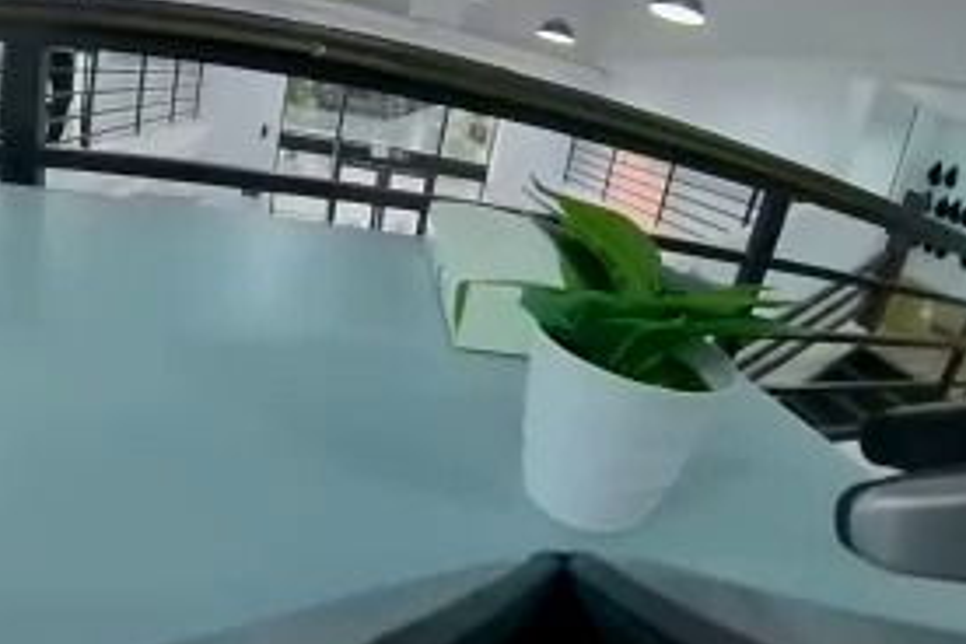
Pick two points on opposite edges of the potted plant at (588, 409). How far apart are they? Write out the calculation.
Actual size: about 13.4 cm
Opposite edges: (540, 502), (664, 267)
Size in the image = sqrt((664 - 540)^2 + (502 - 267)^2) = 266 px
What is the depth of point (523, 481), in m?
0.289
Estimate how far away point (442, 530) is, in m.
0.239
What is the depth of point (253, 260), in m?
0.502
